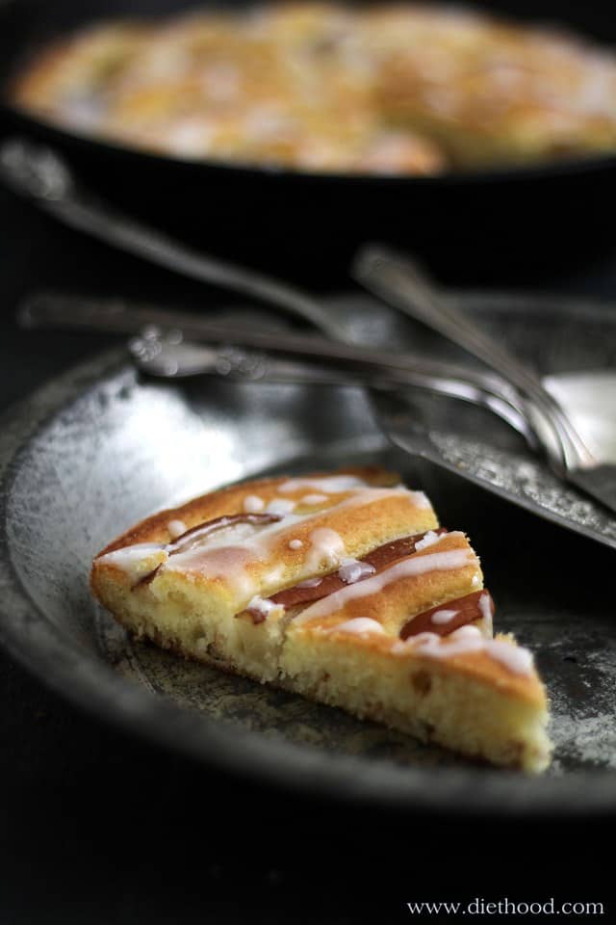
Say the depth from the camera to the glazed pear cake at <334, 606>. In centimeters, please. 45.1 centimeters
